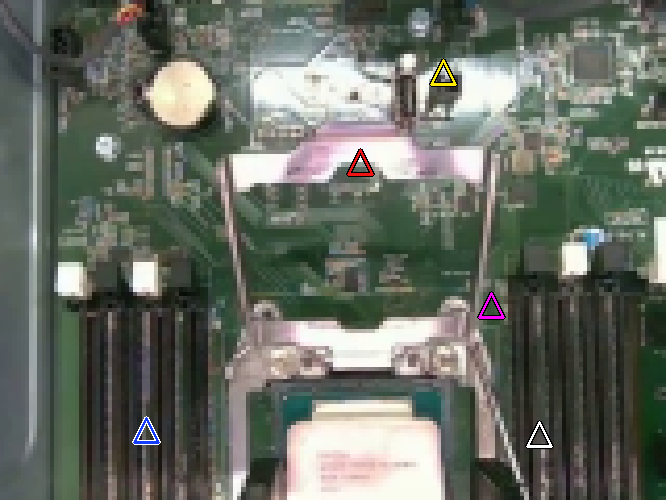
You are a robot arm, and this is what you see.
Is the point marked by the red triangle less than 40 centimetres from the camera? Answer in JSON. {"estimate": true}
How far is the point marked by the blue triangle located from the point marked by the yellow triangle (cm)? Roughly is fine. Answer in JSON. {"estimate_cm": 13}
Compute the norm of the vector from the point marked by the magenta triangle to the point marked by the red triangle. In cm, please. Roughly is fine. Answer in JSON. {"estimate_cm": 6}
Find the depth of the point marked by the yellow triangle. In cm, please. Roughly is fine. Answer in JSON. {"estimate_cm": 17}
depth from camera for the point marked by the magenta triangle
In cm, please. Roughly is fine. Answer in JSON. {"estimate_cm": 17}
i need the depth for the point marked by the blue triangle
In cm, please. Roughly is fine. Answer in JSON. {"estimate_cm": 17}
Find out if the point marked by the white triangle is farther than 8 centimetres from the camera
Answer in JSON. {"estimate": true}
